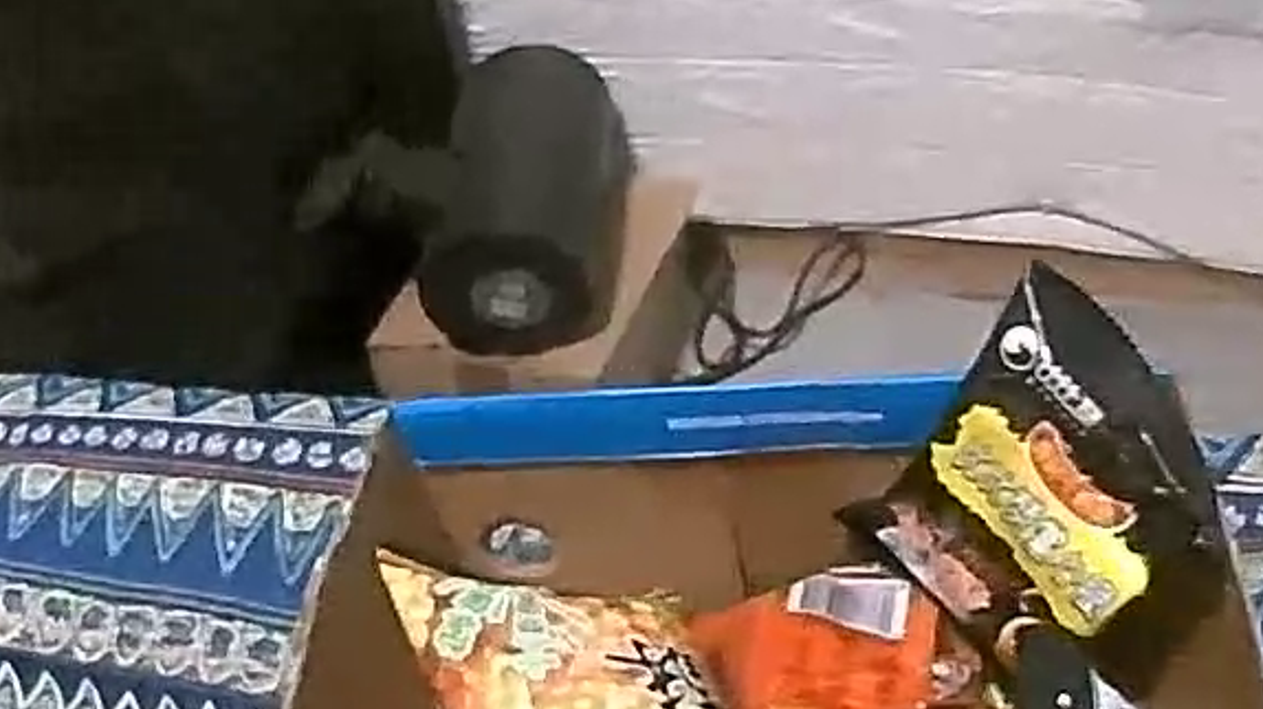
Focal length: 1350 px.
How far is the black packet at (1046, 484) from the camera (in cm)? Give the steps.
True size ≈ 8.2 cm
Edge pixels: (949, 409), (1204, 607)
Size in the image = √((1204 − 949)² + (607 − 409)²) = 323 px
Depth = focal length × true size / size in the image = 1350 × 8.2 / 323 = 34.3 cm
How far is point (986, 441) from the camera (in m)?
0.334
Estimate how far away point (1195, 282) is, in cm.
104.2
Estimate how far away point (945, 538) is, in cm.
35.6
